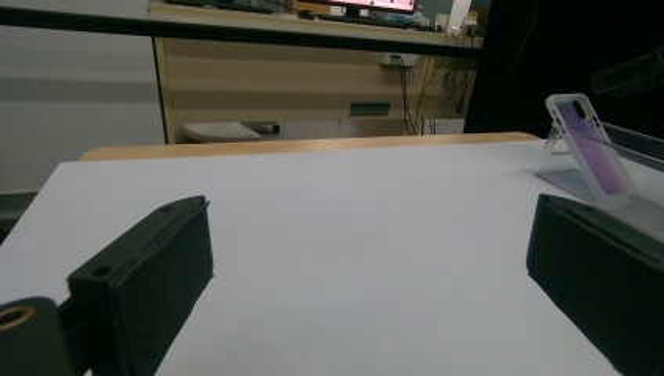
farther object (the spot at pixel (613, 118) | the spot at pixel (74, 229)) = the spot at pixel (613, 118)
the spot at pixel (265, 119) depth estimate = 148.0 cm
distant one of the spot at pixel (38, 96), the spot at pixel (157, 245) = the spot at pixel (38, 96)
